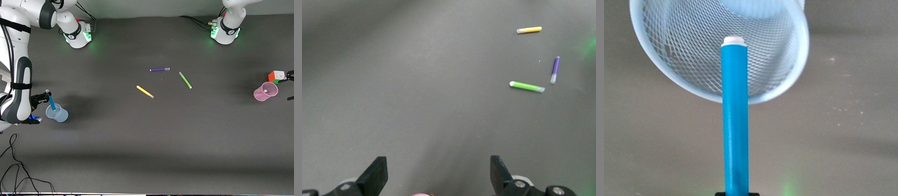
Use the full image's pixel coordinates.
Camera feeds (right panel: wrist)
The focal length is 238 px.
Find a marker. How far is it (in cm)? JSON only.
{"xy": [735, 119], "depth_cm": 13.1}
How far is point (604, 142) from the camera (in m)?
0.477
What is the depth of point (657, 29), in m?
0.130
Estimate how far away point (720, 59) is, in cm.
17.1
